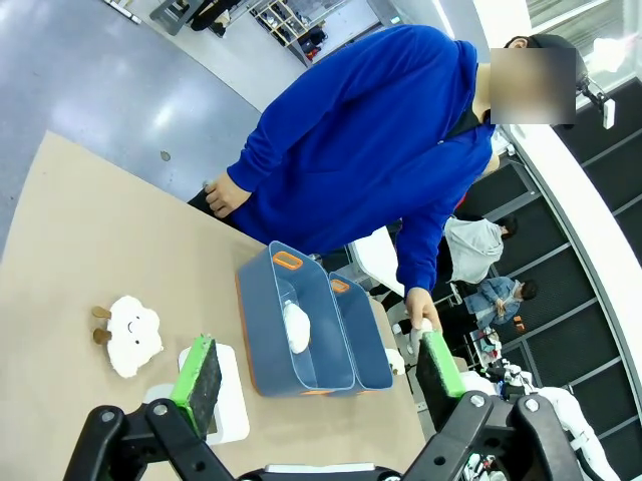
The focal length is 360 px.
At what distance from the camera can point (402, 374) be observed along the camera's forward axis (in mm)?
1121

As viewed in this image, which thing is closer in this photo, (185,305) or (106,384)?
(106,384)

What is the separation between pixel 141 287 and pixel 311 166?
1.403 feet

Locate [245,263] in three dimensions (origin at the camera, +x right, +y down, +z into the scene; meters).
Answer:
(-0.149, 0.034, 0.721)

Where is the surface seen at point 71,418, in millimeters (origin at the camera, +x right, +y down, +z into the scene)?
(-271, 188, 302)

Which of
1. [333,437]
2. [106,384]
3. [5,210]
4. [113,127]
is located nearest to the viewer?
[106,384]

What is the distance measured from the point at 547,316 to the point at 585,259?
86.0cm

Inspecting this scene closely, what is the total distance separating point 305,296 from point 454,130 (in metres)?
0.48

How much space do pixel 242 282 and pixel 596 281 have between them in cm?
439.0

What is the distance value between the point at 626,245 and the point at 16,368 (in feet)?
16.10

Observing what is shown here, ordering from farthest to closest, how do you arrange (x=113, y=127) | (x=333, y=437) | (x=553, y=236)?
(x=553, y=236) > (x=113, y=127) > (x=333, y=437)

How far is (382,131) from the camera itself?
676mm

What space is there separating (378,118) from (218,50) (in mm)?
2971

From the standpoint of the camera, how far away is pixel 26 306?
1.026 feet

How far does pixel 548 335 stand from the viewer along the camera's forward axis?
3.79m

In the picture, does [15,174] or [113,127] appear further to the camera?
[113,127]

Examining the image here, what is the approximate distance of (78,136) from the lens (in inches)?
54.09

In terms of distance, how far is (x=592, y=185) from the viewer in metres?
3.72

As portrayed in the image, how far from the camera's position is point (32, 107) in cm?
117.0

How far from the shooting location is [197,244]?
24.53 inches

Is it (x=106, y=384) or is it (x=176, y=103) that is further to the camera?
(x=176, y=103)

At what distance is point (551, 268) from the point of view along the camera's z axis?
4.04 m

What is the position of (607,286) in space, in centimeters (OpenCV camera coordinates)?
(330.9, 45.8, 325.6)
